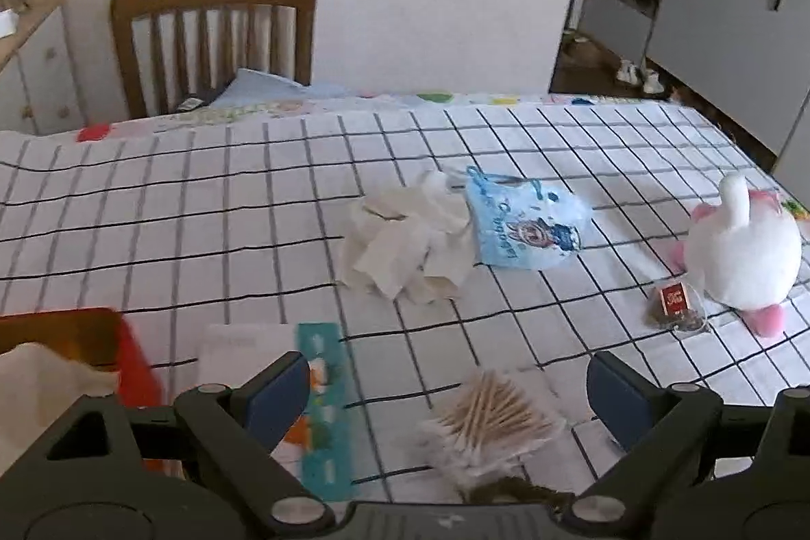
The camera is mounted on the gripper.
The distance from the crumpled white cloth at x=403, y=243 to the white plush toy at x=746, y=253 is 25 centimetres.
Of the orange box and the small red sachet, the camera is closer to the orange box.
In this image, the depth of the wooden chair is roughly 97 centimetres.
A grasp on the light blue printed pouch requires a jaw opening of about 9 centimetres.
